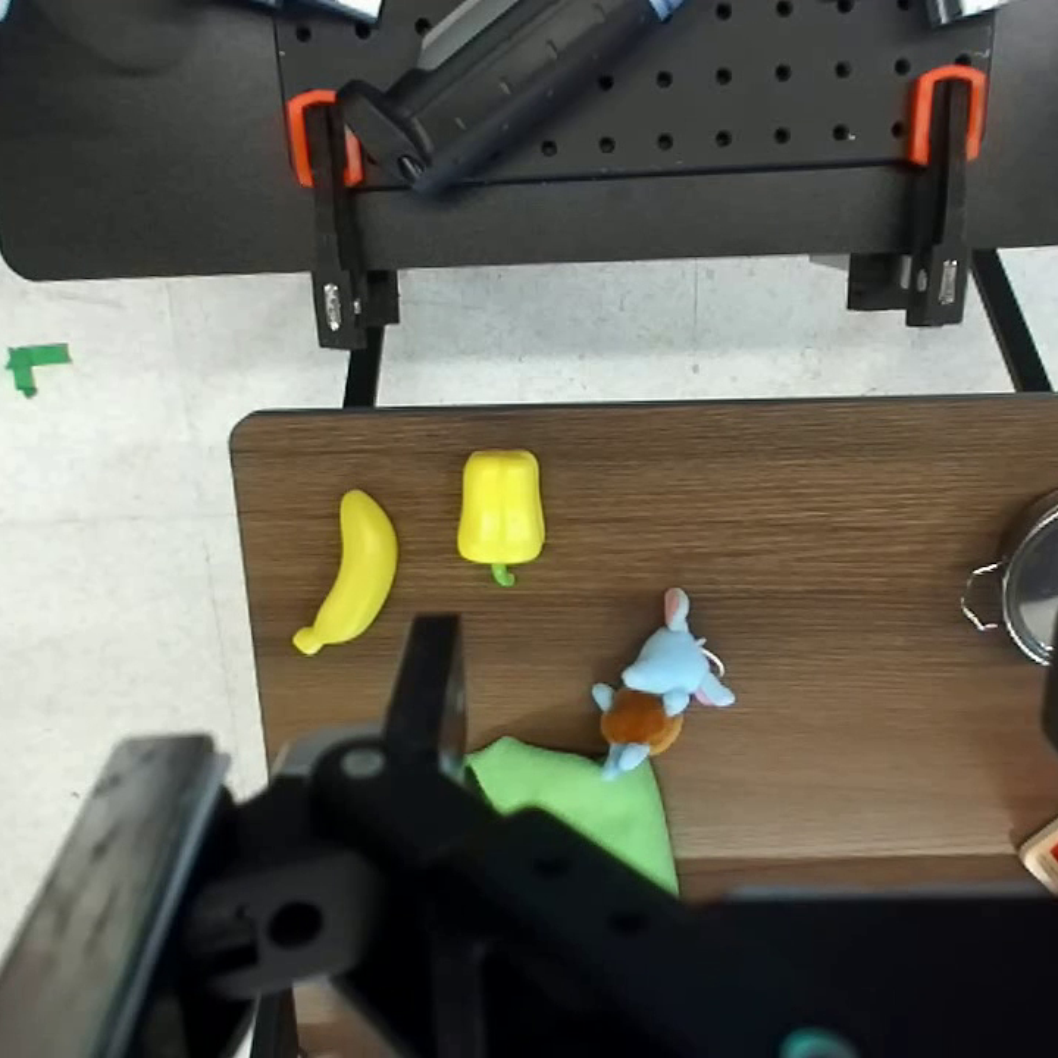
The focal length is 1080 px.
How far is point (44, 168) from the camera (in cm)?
48.8
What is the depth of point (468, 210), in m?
0.485
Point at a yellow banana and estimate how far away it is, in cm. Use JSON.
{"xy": [366, 563], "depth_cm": 57.0}
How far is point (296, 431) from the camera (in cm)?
56.7
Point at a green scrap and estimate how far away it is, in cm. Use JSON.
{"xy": [33, 354], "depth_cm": 125.5}
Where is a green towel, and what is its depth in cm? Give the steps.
Position in the image: (529, 776)
Edge pixels: (487, 746), (667, 833)
Size in pixels = √((667 - 487)² + (833 - 746)²) = 200 px
Real size ≈ 12.1 cm
Depth = focal length × real size / size in pixels = 1080 × 12.1 / 200 = 65.3 cm
